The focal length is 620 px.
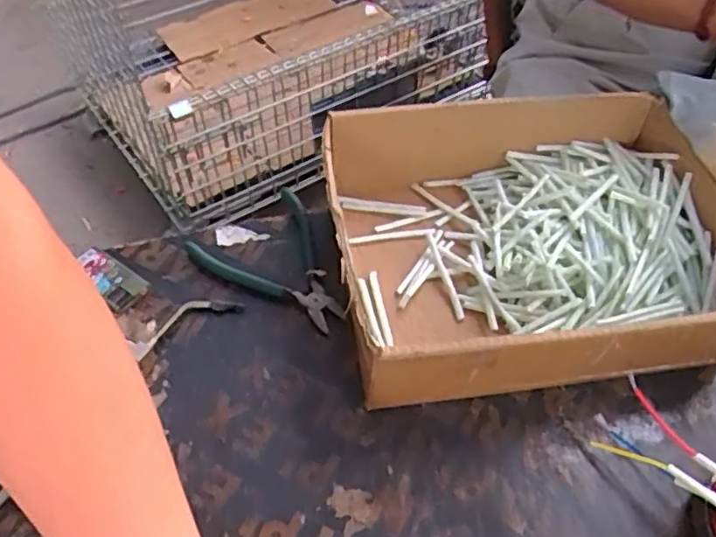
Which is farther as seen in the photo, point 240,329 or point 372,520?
point 240,329

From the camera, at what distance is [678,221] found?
0.528 metres

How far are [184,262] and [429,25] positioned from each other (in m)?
0.968

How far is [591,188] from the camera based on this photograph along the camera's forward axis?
0.555m

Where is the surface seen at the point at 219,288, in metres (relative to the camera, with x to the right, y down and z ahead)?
(-0.119, 0.017, 0.544)

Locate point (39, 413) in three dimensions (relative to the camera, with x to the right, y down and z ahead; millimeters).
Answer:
(-130, 59, 260)

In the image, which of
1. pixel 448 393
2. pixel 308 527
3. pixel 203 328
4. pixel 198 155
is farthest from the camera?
pixel 198 155

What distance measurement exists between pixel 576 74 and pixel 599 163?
0.381 meters

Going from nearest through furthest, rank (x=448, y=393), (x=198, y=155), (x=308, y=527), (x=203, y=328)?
(x=308, y=527), (x=448, y=393), (x=203, y=328), (x=198, y=155)

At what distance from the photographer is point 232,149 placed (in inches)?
43.35

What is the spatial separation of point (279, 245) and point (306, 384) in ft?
0.453

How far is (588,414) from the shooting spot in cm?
47.9

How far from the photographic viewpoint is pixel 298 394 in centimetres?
48.8

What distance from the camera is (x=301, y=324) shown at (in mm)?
521

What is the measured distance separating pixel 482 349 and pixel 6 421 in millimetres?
272

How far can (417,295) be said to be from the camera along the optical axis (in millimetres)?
537

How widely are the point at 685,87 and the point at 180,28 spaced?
1.329 metres

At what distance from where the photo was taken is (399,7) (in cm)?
171.1

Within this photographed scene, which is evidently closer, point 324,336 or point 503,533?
point 503,533

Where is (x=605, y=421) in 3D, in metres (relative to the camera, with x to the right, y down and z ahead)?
(0.188, 0.116, 0.465)

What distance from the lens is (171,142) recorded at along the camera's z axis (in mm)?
1015

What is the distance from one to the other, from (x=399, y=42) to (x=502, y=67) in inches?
12.36
